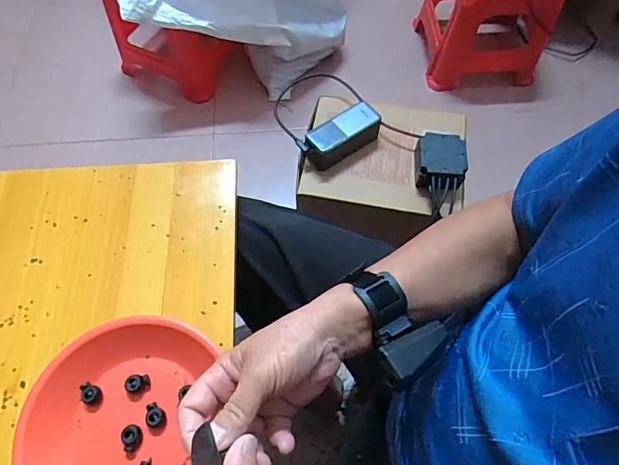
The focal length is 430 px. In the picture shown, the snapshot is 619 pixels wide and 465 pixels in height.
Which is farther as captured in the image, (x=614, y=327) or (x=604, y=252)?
(x=604, y=252)

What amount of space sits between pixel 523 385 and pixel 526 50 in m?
1.107

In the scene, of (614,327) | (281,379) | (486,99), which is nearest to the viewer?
(614,327)

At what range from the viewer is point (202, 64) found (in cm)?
104.4

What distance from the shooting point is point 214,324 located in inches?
17.76

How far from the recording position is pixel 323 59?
46.89 inches

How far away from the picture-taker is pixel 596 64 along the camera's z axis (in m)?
1.149

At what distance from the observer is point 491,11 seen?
41.64 inches

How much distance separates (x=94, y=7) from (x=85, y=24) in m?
0.058

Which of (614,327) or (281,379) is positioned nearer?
(614,327)

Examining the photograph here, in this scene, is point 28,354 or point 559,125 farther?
point 559,125

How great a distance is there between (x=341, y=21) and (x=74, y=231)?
90.2 centimetres

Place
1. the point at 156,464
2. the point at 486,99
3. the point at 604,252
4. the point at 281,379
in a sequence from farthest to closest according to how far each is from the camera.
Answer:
the point at 486,99 > the point at 156,464 > the point at 281,379 > the point at 604,252

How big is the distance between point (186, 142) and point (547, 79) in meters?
0.960

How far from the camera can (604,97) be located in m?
1.150

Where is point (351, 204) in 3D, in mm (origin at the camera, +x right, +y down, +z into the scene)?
(69, -46, 711)

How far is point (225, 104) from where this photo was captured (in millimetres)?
1148

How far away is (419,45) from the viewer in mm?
1354

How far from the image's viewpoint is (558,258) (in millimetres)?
307

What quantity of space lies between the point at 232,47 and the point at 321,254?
71.4 centimetres

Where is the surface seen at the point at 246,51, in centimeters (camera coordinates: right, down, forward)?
(-15.2, -43.8, 105.4)

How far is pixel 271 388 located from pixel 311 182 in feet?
1.557

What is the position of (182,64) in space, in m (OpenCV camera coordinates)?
(-0.300, -0.397, 1.025)
